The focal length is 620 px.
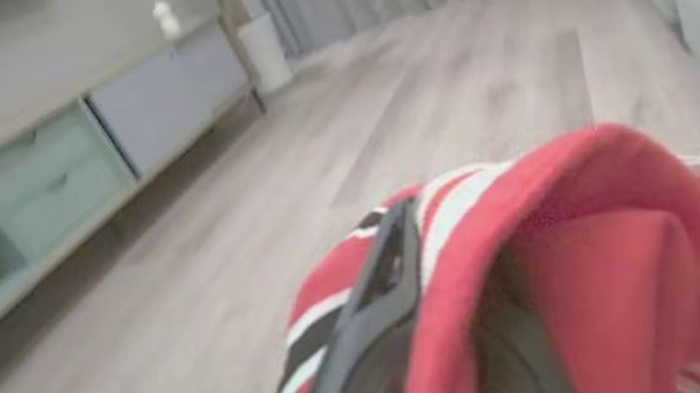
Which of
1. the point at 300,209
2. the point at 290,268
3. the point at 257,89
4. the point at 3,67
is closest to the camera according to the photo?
the point at 290,268

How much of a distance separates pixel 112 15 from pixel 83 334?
1552mm

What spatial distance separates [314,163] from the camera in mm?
2039

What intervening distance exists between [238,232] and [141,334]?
0.399 m

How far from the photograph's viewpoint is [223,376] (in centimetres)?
123.4

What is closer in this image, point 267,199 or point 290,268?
point 290,268

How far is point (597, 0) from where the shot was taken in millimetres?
2227

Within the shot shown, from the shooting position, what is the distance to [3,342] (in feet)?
6.183

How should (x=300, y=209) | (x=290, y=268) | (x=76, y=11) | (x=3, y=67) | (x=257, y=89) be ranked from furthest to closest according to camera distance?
(x=257, y=89) > (x=76, y=11) > (x=3, y=67) > (x=300, y=209) > (x=290, y=268)

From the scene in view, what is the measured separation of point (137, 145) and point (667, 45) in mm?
1698

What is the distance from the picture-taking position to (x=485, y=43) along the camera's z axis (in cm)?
238.6

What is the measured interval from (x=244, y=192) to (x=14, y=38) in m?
1.009

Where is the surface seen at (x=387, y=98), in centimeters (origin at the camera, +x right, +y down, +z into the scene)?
(14.4, -37.0, 230.9)

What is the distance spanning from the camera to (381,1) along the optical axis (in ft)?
11.676

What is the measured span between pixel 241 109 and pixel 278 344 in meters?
2.115

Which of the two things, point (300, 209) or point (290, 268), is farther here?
point (300, 209)

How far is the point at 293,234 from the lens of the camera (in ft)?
5.400

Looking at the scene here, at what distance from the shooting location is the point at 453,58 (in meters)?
2.384

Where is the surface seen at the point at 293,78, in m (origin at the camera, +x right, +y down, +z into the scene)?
(-0.293, -0.632, 3.330)

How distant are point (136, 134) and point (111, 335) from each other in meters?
0.787

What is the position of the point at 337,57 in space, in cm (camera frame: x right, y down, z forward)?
(-6.3, -75.6, 333.8)

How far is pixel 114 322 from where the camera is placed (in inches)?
65.80

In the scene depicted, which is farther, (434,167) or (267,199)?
(267,199)
